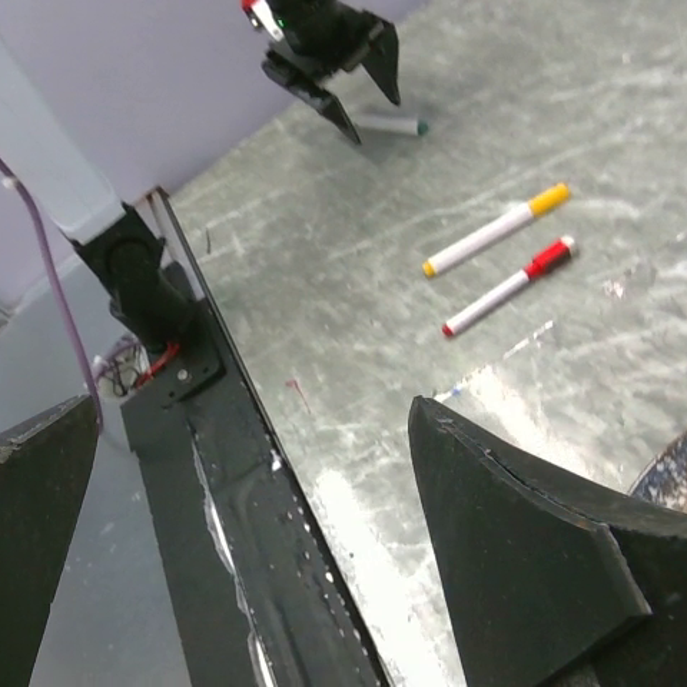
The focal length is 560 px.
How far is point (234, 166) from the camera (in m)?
0.733
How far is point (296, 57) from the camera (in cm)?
53.4
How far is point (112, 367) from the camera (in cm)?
60.5
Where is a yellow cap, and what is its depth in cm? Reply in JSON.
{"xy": [550, 199], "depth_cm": 43.3}
